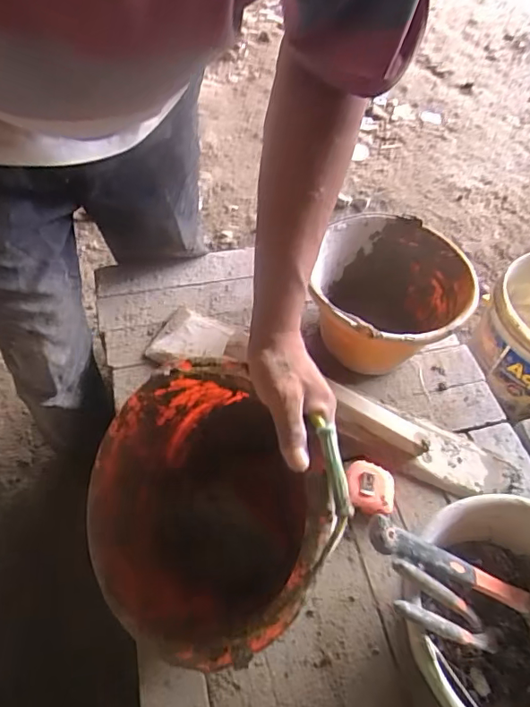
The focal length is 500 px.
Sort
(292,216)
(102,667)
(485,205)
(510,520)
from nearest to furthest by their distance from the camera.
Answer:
(292,216)
(510,520)
(102,667)
(485,205)

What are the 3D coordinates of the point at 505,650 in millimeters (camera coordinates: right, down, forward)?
(266, 328, 551)

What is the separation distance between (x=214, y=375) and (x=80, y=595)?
72.2cm

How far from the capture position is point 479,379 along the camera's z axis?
2.680 feet

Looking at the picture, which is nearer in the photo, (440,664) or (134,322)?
(440,664)

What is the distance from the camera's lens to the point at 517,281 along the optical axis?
1084 millimetres

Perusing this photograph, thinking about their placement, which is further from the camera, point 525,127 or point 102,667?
point 525,127

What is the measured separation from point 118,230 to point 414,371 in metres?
0.514

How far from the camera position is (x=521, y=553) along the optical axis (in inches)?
22.85

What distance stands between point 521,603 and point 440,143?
173.4cm

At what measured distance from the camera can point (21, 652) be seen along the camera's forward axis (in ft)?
2.929

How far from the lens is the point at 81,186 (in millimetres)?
585

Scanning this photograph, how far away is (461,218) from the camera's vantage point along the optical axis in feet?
5.276

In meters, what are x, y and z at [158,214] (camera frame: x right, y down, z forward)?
(-0.155, -0.203, 0.727)

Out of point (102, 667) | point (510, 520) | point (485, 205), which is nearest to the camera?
point (510, 520)

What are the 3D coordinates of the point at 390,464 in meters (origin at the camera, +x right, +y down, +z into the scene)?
(0.176, 0.155, 0.698)

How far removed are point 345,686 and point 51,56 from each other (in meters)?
0.648

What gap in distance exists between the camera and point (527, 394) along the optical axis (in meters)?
0.987

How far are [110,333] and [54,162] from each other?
13.51 inches

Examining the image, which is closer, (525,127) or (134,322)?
(134,322)

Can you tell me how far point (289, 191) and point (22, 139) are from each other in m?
0.279

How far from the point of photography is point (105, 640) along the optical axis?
931 millimetres

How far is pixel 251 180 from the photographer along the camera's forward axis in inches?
66.71
